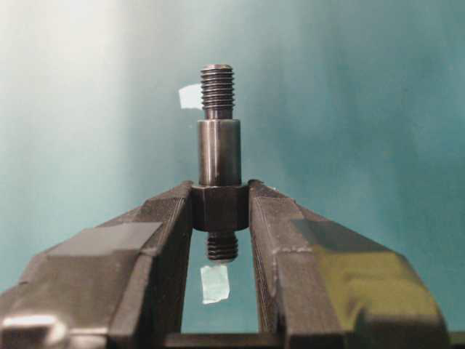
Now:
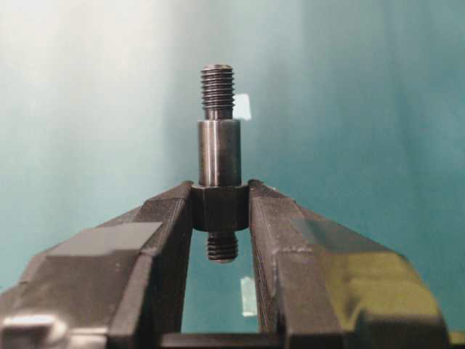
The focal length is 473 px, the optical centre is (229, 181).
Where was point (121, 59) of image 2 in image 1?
[72, 55]
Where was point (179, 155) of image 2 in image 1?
[135, 149]
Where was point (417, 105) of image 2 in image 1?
[369, 84]
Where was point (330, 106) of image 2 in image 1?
[282, 90]
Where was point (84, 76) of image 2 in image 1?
[36, 75]
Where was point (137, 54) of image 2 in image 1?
[88, 50]
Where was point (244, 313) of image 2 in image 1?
[205, 302]
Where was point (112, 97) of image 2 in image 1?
[64, 94]
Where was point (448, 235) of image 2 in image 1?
[403, 211]
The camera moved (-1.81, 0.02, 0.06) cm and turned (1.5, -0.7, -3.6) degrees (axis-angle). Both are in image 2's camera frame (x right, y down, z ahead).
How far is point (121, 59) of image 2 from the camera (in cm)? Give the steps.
In image 1: (72, 55)
Lens distortion: small
Corrected for the turn = (72, 55) rotated by (-1.5, 0.7, 3.6) degrees = (87, 59)
Disparity in x = 87 - 121 = -34 px
Pixels from centre = 87 - 229 = -142 px
Depth = (focal length * move right - pixels from centre * move ahead) / disparity = (473 * (-1.81) - (-142) * 0.06) / (-34) = (-856.13 - (-8.52)) / (-34) = -847.61 / (-34) = 24.9 cm
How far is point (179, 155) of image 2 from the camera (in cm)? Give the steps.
In image 1: (135, 149)
Lens distortion: small
Corrected for the turn = (135, 149) rotated by (-1.5, 0.7, 3.6) degrees = (143, 156)
Disparity in x = 143 - 179 = -36 px
Pixels from centre = 143 - 229 = -86 px
Depth = (focal length * move right - pixels from centre * move ahead) / disparity = (473 * (-1.81) - (-86) * 0.06) / (-36) = (-856.13 - (-5.16)) / (-36) = -850.97 / (-36) = 23.6 cm
